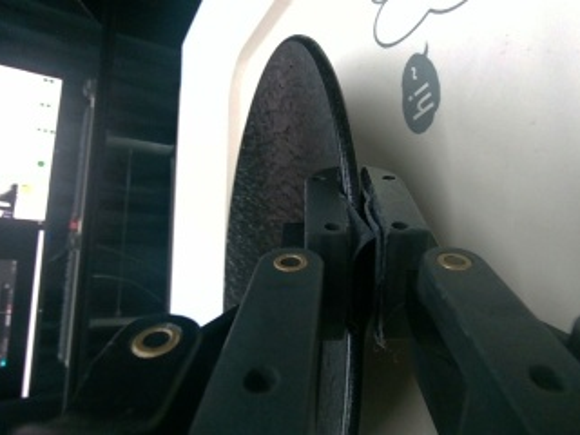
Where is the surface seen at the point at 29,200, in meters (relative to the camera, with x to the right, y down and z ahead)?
(-0.904, -0.060, 1.454)

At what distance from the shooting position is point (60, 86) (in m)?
1.53

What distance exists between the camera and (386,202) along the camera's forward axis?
3.77 inches

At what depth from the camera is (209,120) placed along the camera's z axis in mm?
420

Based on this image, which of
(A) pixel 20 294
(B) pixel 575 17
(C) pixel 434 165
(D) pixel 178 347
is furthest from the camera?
(A) pixel 20 294

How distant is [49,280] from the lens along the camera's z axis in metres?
1.46

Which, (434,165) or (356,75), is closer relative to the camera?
(434,165)

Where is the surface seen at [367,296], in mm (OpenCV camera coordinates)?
(18, 19, 92)

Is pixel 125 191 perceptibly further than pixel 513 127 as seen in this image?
Yes

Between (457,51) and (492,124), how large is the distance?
0.03 meters

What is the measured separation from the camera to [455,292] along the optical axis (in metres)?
0.07

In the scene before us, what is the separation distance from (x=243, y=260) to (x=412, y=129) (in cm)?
12.9

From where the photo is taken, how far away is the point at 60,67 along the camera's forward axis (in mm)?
1542

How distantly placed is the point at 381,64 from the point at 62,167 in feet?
5.25

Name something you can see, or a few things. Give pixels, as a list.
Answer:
- mat (280,171)

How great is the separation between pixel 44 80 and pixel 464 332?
178.7cm

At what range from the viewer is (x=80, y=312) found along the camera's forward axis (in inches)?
51.88

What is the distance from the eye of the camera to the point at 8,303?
1397 millimetres
